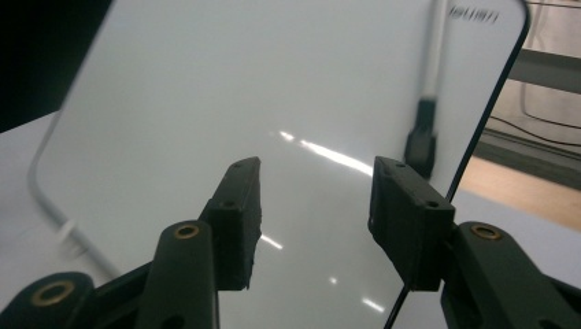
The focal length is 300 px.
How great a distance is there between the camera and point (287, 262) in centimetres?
19.0

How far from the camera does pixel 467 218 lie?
0.321m

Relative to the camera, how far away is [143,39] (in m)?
0.305

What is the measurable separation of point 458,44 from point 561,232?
26.1cm

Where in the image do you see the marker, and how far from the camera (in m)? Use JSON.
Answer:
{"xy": [426, 124], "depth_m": 0.172}

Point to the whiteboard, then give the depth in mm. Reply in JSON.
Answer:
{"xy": [240, 82], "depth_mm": 239}

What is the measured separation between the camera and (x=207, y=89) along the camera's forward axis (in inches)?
9.96

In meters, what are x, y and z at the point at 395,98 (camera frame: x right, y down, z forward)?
(0.065, -0.041, 0.184)

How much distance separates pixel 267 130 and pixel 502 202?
0.321 m

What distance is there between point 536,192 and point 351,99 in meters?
0.333

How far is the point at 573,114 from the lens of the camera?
1.595m

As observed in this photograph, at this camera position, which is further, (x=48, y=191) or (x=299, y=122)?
(x=48, y=191)

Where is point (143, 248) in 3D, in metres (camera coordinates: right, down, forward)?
(-0.122, 0.070, 0.246)

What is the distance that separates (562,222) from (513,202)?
4.9 centimetres

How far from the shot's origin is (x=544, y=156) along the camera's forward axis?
4.484 ft

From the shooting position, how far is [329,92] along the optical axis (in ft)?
0.670

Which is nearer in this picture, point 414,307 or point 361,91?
point 361,91

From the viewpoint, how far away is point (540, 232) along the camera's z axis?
0.304m

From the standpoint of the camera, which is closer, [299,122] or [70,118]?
[299,122]
